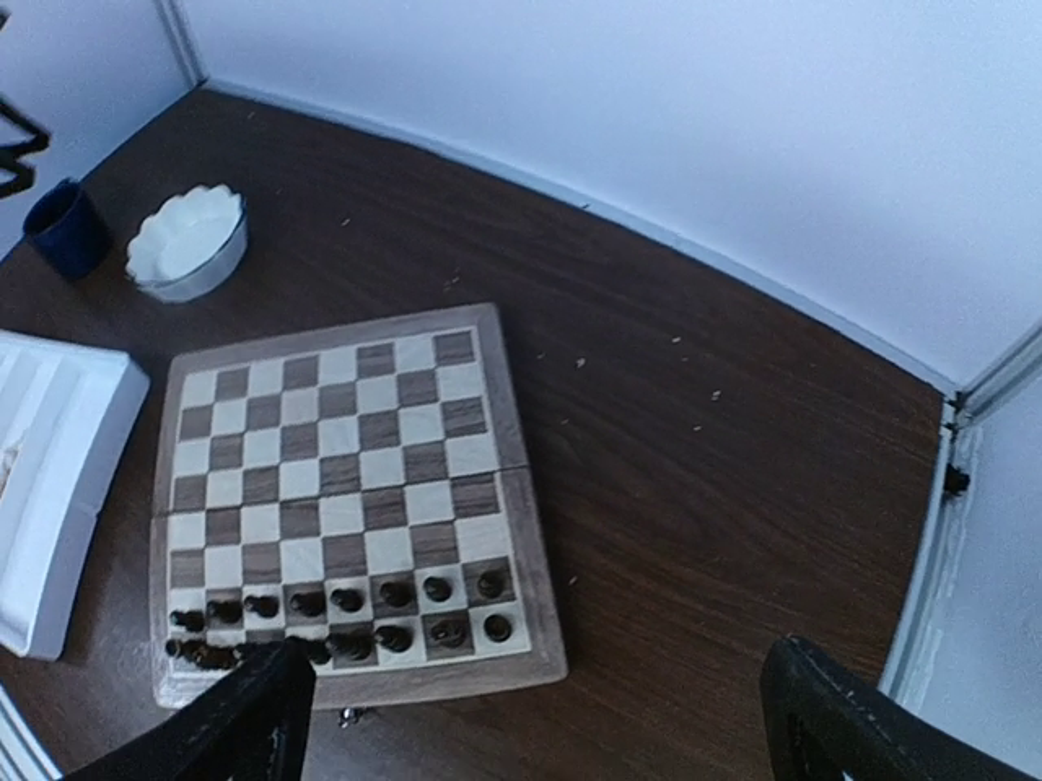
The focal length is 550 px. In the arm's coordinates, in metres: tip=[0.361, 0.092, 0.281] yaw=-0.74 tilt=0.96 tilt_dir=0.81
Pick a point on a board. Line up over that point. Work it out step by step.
Board: pixel (349, 456)
Where the gripper would land: (528, 689)
Gap right in the picture ≈ -0.125 m
Gap up in the picture ≈ 0.153 m
Picture right, in the arm's axes = (cos(yaw), sin(yaw)) = (cos(-0.74), sin(-0.74)) = (0.738, -0.674)
Picture up, in the arm's axes = (-sin(yaw), cos(yaw)) = (0.674, 0.738)
Move = gap right × picture right + gap up × picture up = -0.125 × (0.738, -0.674) + 0.153 × (0.674, 0.738) = (0.011, 0.197) m
Target = tip + move = (0.361, 0.092) + (0.011, 0.197) = (0.372, 0.289) m
Distance to move = √(0.011² + 0.197²) = 0.197 m
Lined up before the move (within 0.02 m)? 0.197 ≥ 0.02, so no
